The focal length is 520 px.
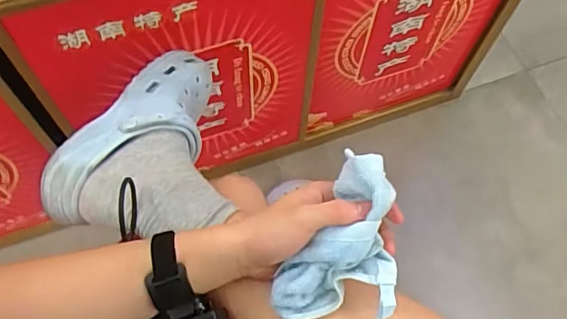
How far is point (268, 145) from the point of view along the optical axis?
1.150 metres

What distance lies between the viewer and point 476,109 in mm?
1257

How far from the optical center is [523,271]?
112.8 centimetres

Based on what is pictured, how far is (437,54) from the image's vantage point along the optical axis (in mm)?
1105

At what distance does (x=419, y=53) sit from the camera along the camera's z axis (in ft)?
3.509

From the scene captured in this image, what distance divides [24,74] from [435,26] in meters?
0.715

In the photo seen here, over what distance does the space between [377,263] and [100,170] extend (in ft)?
0.981

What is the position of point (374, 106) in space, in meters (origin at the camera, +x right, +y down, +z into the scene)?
(0.209, -0.123, 1.197)

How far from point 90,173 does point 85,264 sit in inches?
4.77

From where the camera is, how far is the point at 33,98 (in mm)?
710

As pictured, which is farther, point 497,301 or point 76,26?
point 497,301

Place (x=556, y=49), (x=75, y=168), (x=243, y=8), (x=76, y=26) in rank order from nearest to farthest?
1. (x=75, y=168)
2. (x=76, y=26)
3. (x=243, y=8)
4. (x=556, y=49)

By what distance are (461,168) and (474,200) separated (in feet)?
0.255

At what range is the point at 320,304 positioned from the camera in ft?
1.493

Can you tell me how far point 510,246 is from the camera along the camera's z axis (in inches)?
44.96

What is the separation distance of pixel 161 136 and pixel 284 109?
1.662 feet

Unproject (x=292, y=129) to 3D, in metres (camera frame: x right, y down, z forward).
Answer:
(0.019, -0.065, 1.146)

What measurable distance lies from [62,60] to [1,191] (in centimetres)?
34.5

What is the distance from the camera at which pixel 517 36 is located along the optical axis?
1366 mm

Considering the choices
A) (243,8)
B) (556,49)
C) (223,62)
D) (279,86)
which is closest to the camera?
(243,8)

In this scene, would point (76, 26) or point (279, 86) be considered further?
point (279, 86)

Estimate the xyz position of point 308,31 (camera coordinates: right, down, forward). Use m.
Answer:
(0.042, -0.209, 0.851)

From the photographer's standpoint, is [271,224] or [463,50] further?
[463,50]
